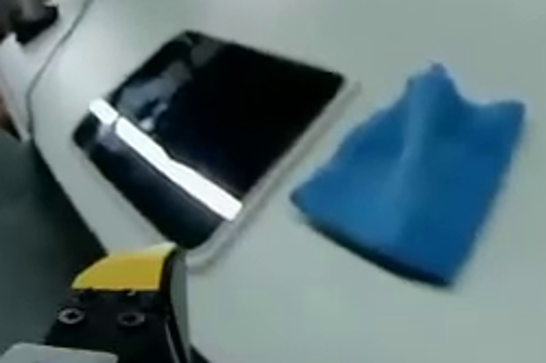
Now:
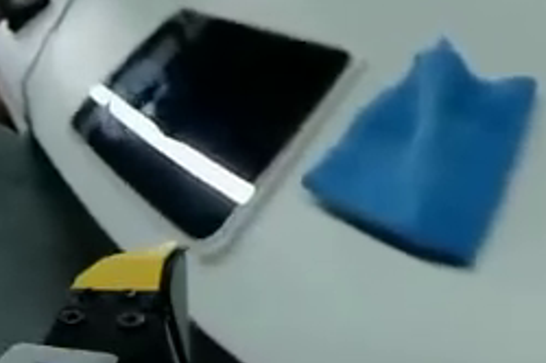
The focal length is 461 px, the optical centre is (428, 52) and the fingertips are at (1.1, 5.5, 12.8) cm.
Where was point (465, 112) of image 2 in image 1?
[454, 135]
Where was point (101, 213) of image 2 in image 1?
[97, 225]
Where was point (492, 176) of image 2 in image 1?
[479, 197]
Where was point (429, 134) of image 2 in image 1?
[416, 156]
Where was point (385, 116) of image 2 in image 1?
[374, 138]
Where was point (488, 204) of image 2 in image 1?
[473, 225]
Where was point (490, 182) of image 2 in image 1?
[476, 203]
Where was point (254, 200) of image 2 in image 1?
[241, 216]
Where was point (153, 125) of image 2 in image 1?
[150, 141]
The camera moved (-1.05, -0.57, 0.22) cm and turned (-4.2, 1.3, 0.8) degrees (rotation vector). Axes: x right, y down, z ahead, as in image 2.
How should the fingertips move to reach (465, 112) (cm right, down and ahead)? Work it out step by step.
In image 1: (454, 135)
Lens distortion: small
With the camera's turn undone = (454, 135) rotated by (4.2, -1.3, -0.8) degrees = (444, 100)
Shift in x = 444 - 465 = -21 px
Pixels from centre = 444 - 428 = 16 px
Depth = (focal length * move right - pixels from centre * move ahead) / shift = (461 * (-1.05) - 16 * 0.22) / (-21) = (-484.05 - 3.52) / (-21) = -487.57 / (-21) = 23.2 cm
Right of the camera = (x - centre x) * depth / focal length = (465 - 428) * 23.2 / 461 = 1.9 cm
Down from the camera = (y - centre y) * depth / focal length = (112 - 52) * 23.2 / 461 = 3.0 cm
From the fingertips = (right, down, depth) - fingertips = (1.9, 3.0, 23.2) - (1.1, 5.5, 12.8) = (0.8, -2.5, 10.4) cm
Would the fingertips close on that exact spot? no
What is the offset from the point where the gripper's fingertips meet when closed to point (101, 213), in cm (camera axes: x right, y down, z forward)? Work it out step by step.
In image 1: (97, 225)
Lens distortion: too large to triangulate
Depth by eye ≈ 23.5 cm
Right of the camera ≈ -21.6 cm
Down from the camera ≈ 10.6 cm
From the fingertips = (right, down, depth) - fingertips = (-21.6, 10.6, 23.5) - (1.1, 5.5, 12.8) = (-22.7, 5.1, 10.7) cm
Would the fingertips close on that exact spot? no
